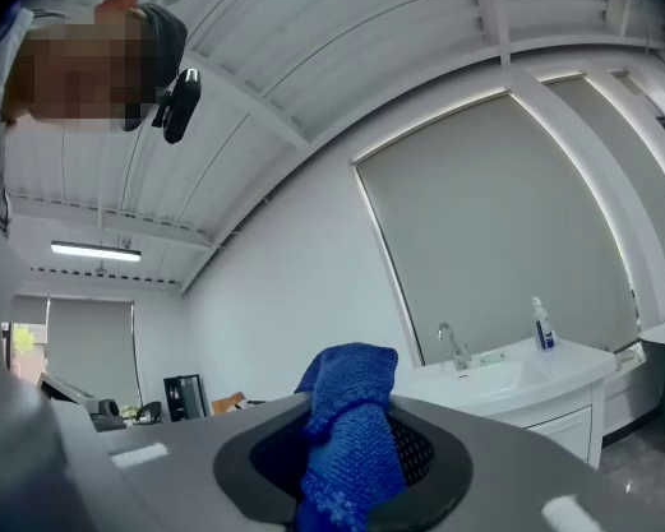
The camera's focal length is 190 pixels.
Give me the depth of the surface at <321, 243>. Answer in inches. 61 inches
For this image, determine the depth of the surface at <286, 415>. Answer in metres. 0.07 metres
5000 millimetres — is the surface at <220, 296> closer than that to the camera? Yes
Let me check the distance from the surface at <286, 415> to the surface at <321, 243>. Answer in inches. 59 inches
